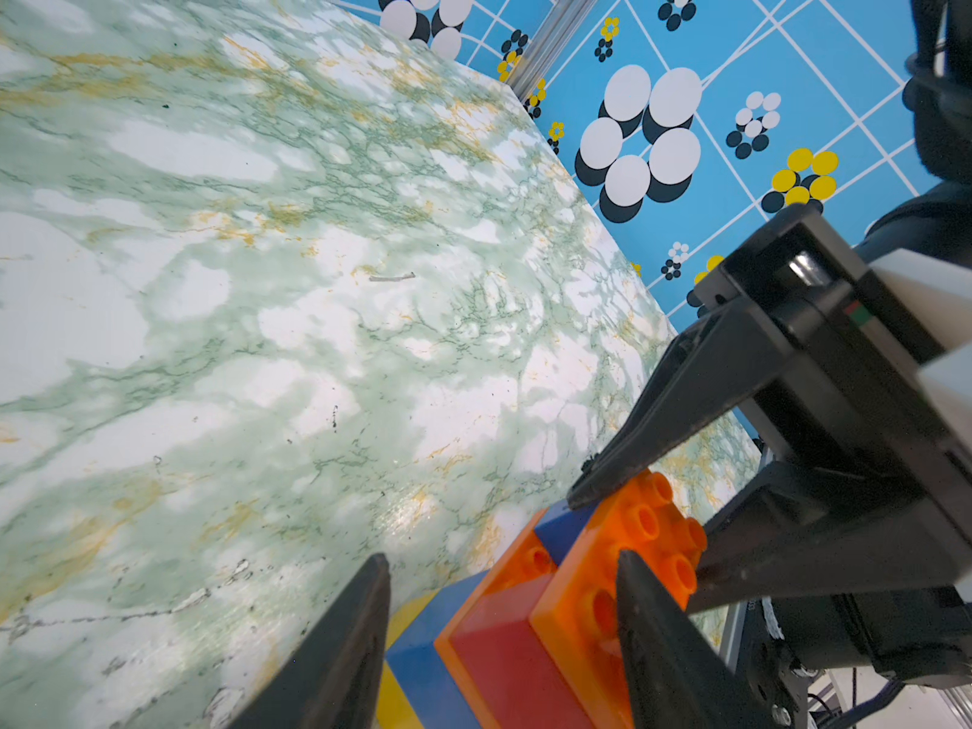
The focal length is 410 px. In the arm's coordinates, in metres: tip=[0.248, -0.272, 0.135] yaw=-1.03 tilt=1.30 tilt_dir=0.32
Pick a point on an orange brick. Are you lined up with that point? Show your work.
Orange brick: pixel (585, 599)
Going straight down, the gripper lands at: (313, 649)
Offset right in the image ≈ 0.023 m
Offset up in the image ≈ -0.004 m
Image right, in the arm's axes = (cos(yaw), sin(yaw)) = (cos(-1.03), sin(-1.03)) = (0.515, -0.857)
Image up, in the arm's axes = (-sin(yaw), cos(yaw)) = (0.857, 0.515)
Move = offset right × image right + offset up × image up = 0.023 × (0.515, -0.857) + (-0.004) × (0.857, 0.515) = (0.008, -0.022) m
Goal = tip + move = (0.248, -0.272) + (0.008, -0.022) = (0.256, -0.294) m
Distance to move = √(0.008² + (-0.022)²) = 0.023 m
Lined up (within 0.02 m)? 0.023 ≥ 0.02, so no
